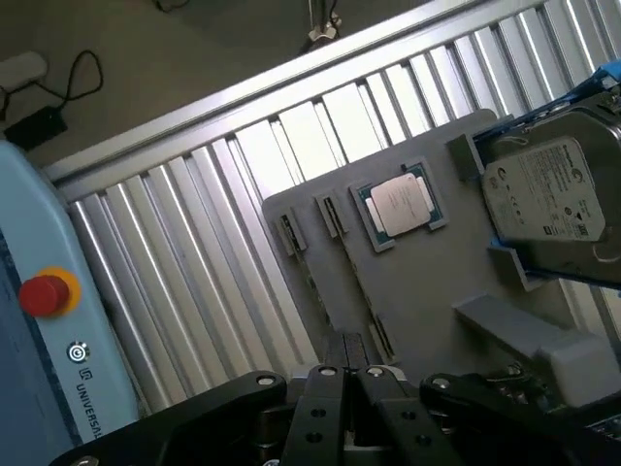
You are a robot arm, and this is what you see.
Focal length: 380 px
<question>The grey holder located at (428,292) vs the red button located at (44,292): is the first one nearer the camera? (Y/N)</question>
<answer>N</answer>
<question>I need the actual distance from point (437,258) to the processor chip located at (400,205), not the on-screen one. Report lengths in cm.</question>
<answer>5.7 cm</answer>
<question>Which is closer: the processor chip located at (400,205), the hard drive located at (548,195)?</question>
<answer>the hard drive</answer>
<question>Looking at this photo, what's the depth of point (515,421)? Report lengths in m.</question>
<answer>0.085 m</answer>
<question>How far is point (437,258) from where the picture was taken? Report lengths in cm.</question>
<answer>31.6 cm</answer>
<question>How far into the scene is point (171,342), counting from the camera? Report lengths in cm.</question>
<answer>33.1 cm</answer>
